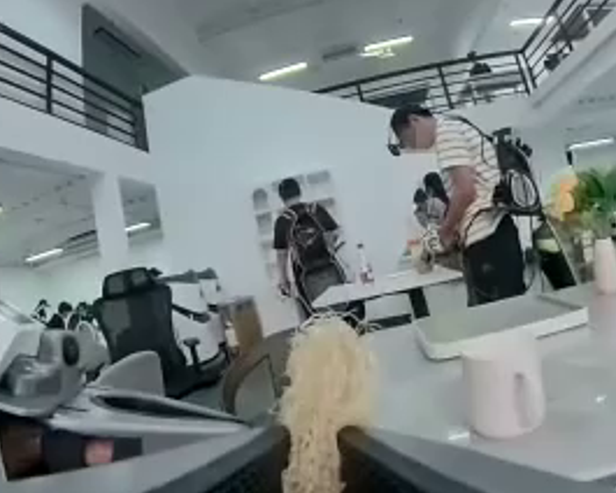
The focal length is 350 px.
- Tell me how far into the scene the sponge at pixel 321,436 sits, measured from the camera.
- 9.8 cm
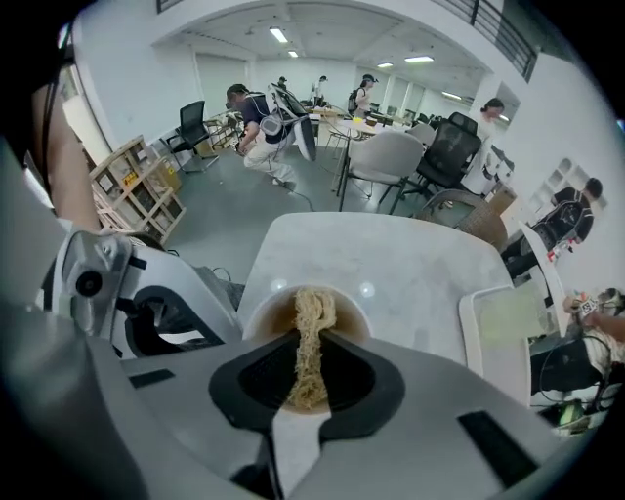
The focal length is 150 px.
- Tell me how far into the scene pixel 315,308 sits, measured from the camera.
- 10.5 cm
